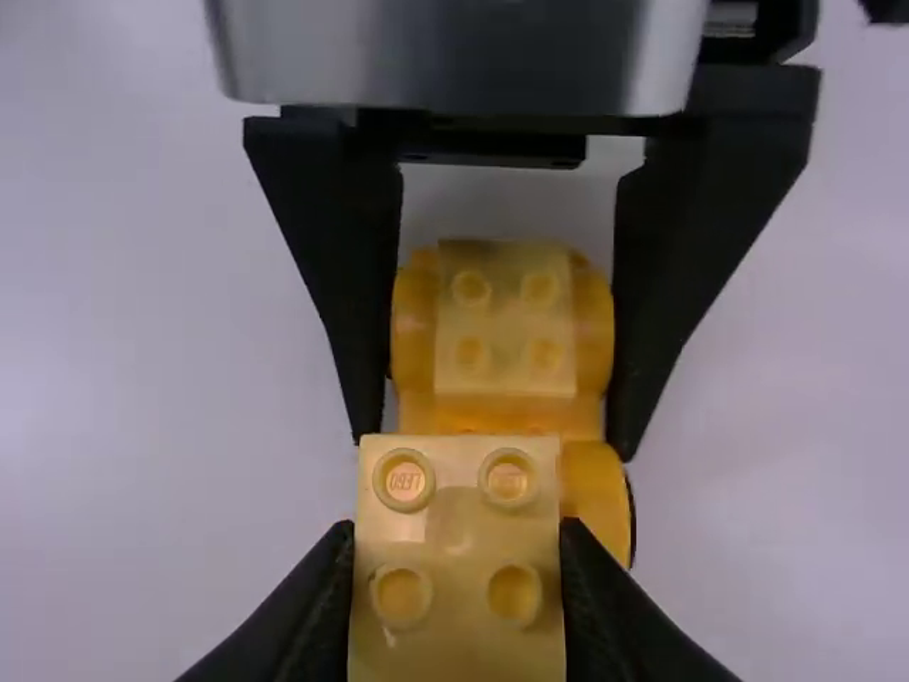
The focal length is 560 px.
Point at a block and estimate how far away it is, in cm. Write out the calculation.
Position in the image: (456, 567)
Edges: (355, 558), (557, 558)
Apparent size = 557 - 355 = 202 px
True size: about 3.0 cm
Depth = focal length * true size / apparent size = 560 * 3.0 / 202 = 8.3 cm
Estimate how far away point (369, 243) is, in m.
0.11
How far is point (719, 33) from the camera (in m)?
0.10
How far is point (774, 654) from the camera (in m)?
0.14
